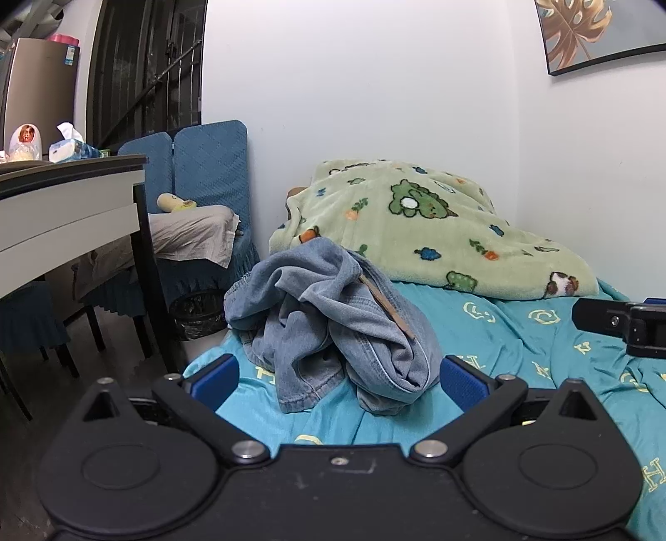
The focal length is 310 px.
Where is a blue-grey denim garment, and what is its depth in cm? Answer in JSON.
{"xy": [306, 318], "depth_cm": 37.1}
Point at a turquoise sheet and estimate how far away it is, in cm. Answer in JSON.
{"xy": [533, 341], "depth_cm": 48.7}
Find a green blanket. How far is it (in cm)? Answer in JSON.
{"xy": [426, 226], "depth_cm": 74.2}
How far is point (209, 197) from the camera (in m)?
1.166
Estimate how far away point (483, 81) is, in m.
1.062
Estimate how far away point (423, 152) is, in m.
1.199
